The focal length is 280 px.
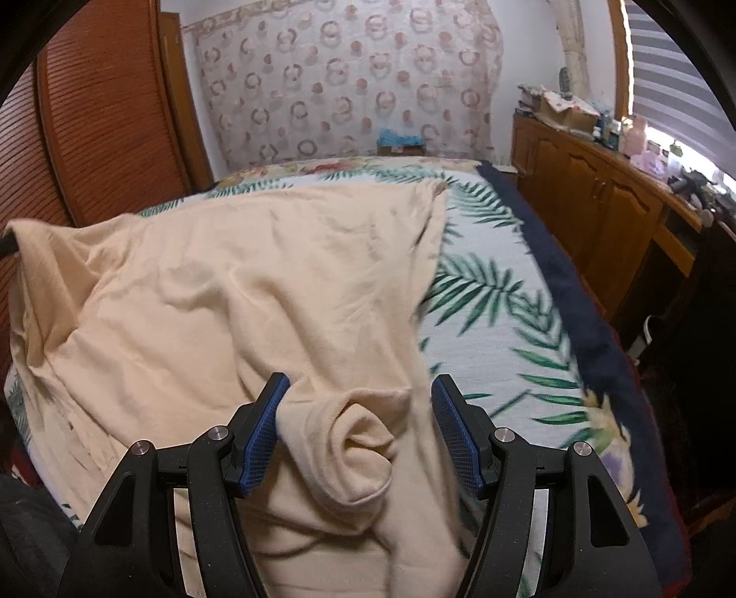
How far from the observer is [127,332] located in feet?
0.562

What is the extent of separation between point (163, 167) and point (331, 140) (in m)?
1.254

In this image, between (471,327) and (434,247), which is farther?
(434,247)

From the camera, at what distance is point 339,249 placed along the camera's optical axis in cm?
20.5

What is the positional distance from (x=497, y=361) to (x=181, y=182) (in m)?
1.535

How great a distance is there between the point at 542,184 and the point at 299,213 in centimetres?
175.1

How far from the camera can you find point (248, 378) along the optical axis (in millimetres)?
128

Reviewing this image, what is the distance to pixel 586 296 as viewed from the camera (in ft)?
1.609

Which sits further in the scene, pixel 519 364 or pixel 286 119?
pixel 286 119

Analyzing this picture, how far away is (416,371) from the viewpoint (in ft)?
0.425

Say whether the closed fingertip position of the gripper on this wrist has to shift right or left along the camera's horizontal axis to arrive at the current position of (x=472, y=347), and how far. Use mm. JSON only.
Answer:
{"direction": "right", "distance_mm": 60}

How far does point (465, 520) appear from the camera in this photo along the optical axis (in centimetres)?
8.3

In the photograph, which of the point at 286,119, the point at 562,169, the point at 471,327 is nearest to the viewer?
the point at 471,327

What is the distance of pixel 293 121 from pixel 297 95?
0.214 m

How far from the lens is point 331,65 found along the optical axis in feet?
4.705

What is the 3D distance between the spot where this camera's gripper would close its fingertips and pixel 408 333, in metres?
0.035

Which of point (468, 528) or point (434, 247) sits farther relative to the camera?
point (434, 247)

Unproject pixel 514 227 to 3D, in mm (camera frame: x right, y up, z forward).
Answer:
(141, 72, 225)

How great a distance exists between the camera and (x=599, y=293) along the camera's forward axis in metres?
0.937

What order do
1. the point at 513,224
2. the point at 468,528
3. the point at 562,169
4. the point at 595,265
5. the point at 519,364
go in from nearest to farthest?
the point at 468,528, the point at 519,364, the point at 513,224, the point at 595,265, the point at 562,169

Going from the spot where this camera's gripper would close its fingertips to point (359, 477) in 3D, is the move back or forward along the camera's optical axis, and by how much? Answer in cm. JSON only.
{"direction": "back", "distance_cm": 4.7}

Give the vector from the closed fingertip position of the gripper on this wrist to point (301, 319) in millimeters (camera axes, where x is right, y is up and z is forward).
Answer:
(-31, 29, 13)

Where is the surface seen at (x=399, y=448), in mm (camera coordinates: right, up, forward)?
(16, -59, 106)

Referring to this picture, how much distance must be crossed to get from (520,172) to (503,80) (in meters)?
0.717

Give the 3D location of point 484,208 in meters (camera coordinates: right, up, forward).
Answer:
(0.124, 0.097, 0.254)

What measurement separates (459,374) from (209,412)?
130 mm

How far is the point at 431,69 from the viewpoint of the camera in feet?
4.552
